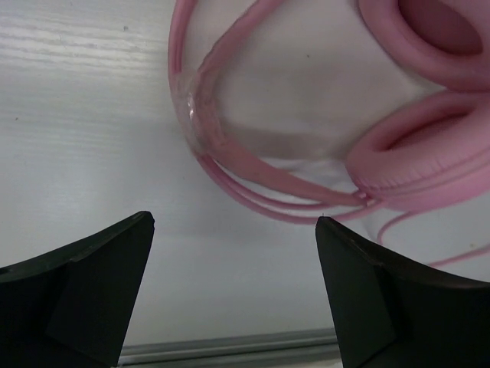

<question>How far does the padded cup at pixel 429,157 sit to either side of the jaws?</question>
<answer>105 mm right</answer>
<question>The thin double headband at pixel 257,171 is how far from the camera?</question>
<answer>Around 190 mm</answer>
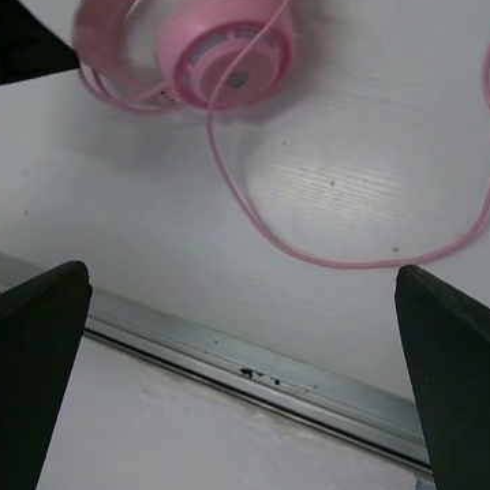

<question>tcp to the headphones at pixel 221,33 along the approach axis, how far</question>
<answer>Around 235 mm</answer>
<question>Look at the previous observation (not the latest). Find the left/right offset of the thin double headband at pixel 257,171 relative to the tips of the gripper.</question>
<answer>14 mm right</answer>
